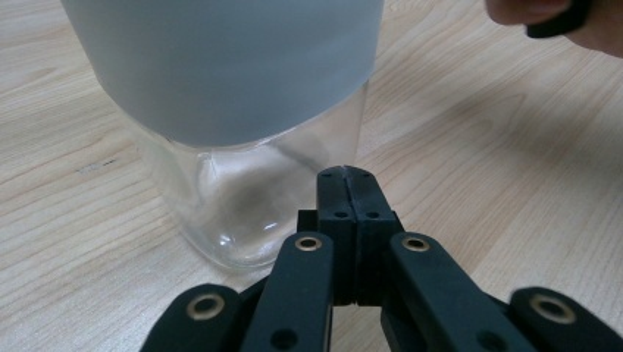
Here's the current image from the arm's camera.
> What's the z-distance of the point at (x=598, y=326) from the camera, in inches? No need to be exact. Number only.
2
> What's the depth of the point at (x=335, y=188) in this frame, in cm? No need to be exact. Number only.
11
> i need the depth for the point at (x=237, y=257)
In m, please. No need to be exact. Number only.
0.19
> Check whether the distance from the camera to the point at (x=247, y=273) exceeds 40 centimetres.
no
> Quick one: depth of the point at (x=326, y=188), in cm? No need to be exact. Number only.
11
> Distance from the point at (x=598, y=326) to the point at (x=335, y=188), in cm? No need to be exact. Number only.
7
